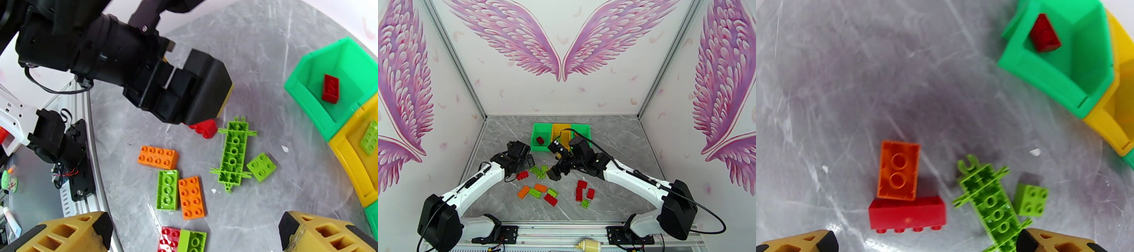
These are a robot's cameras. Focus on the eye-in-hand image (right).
In the gripper's forward direction, the gap from the tips to the red brick at column 907, row 213 measures 0.058 metres.
Compared with the fingertips, the red brick at column 907, row 213 sits off to the side by 0.019 metres left.
